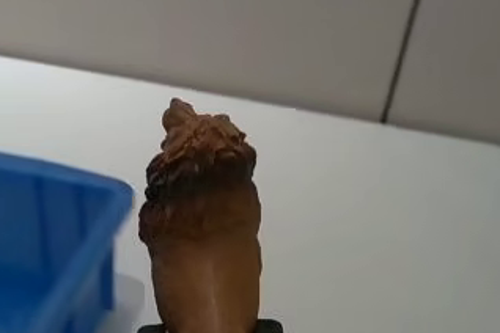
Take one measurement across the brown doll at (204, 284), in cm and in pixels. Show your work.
Physical size ≈ 2.8 cm
Edges: (154, 284), (258, 284)
Size in the image = 258 - 154 = 104 px
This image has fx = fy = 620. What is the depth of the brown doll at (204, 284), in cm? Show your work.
Distance = focal length · physical size / size in the image = 620 · 2.8 / 104 = 16.7 cm
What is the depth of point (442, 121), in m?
0.533
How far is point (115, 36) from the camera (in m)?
0.570
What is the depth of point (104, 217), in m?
0.300
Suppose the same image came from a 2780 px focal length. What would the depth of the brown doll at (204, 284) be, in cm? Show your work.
Distance = focal length · physical size / size in the image = 2780 · 2.8 / 104 = 74.8 cm
